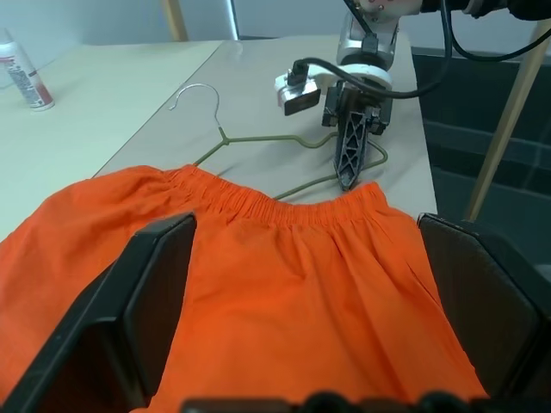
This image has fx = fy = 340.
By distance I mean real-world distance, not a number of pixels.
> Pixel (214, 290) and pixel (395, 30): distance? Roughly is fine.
12 inches.
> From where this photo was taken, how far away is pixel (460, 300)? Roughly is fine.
3 inches.
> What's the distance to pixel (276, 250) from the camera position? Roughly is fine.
11 inches.
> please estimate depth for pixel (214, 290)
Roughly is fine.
10 inches.
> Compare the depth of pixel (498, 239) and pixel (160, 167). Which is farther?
Pixel (160, 167).
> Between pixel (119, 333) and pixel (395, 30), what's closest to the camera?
Pixel (119, 333).
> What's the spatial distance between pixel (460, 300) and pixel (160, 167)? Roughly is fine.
15 inches.
